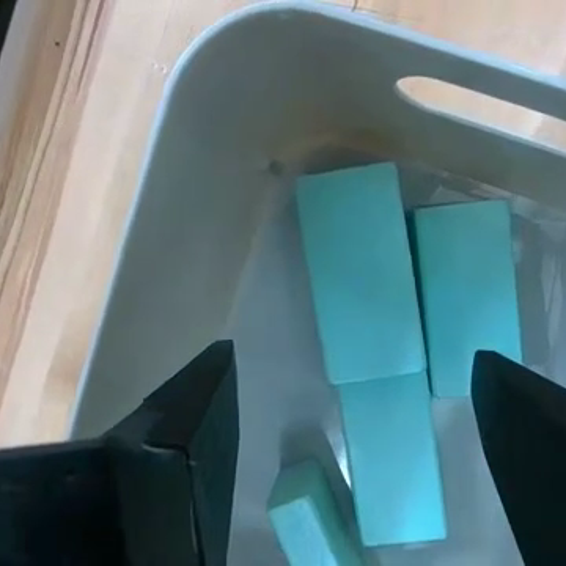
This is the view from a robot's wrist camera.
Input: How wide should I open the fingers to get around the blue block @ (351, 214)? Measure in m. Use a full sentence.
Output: From the image, the width of the blue block @ (351, 214) is estimated at 0.029 metres.
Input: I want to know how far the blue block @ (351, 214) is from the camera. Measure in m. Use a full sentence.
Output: The blue block @ (351, 214) appears at a camera distance of 0.142 metres.
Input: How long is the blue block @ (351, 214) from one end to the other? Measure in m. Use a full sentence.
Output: Along its longest axis, the blue block @ (351, 214) measures 0.059 metres.
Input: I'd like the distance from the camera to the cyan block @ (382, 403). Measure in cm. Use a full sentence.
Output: The cyan block @ (382, 403) has a depth from the camera of 16.2 centimetres.
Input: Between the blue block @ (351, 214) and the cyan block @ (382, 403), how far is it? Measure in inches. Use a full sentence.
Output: The cyan block @ (382, 403) and the blue block @ (351, 214) are 2.4 inches apart.
